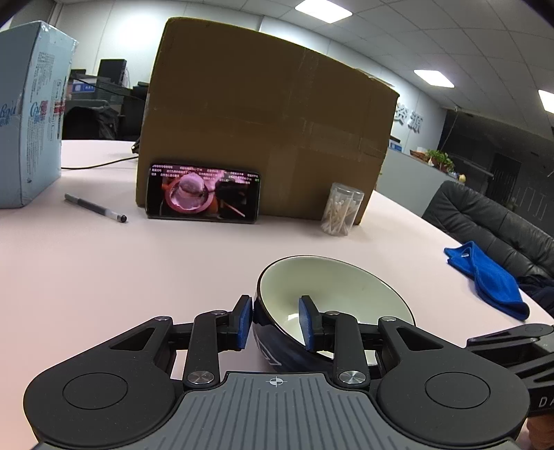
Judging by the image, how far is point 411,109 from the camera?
450.6 cm

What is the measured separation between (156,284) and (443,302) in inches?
14.10

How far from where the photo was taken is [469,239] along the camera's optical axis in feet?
4.760

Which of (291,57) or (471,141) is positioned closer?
(291,57)

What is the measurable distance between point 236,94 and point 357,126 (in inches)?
8.32

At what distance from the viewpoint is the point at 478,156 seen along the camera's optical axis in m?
4.006

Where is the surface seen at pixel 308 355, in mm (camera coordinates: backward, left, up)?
(-112, -14, -54)

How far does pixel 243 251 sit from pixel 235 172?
126 mm

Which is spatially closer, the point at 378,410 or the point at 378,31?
the point at 378,410

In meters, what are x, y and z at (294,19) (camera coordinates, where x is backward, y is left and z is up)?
(-2.885, -0.260, 3.359)

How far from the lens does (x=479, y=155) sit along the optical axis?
13.121ft

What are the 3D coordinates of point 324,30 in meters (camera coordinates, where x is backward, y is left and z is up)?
(-3.038, -0.738, 3.300)

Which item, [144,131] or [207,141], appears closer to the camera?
[144,131]

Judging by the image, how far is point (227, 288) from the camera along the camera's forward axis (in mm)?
235

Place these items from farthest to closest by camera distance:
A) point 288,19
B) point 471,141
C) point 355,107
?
point 471,141 → point 288,19 → point 355,107

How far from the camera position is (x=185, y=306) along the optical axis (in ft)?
0.649

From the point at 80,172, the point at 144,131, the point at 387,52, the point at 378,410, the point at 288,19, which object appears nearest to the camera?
the point at 378,410

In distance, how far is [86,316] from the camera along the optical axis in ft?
0.497

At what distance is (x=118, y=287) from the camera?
7.56 inches

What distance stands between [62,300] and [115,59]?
416.5cm

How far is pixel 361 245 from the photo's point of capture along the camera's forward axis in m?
0.415

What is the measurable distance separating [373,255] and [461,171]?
5.767m

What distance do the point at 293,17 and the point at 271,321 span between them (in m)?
4.320
